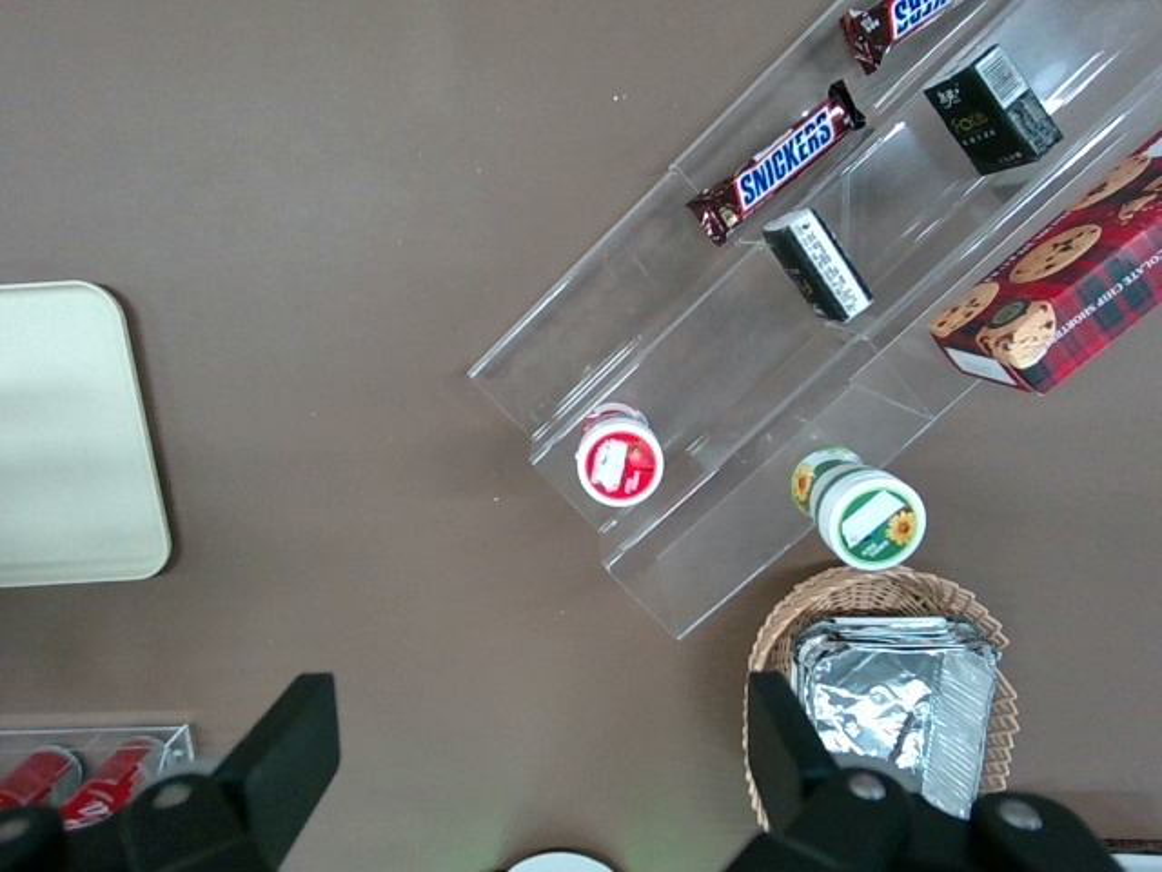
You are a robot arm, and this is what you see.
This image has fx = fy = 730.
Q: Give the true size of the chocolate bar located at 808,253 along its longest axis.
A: about 0.069 metres
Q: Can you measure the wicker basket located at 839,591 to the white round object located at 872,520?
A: about 0.276 metres
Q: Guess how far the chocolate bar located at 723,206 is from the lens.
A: about 0.480 metres
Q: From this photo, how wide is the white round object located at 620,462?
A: about 0.050 metres
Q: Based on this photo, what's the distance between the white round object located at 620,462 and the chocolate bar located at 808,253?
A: about 0.158 metres
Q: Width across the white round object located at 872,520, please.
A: about 0.051 metres
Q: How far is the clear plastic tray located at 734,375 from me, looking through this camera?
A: about 0.602 metres
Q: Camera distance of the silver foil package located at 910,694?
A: about 0.585 metres
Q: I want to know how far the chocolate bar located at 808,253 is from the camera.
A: about 0.404 metres
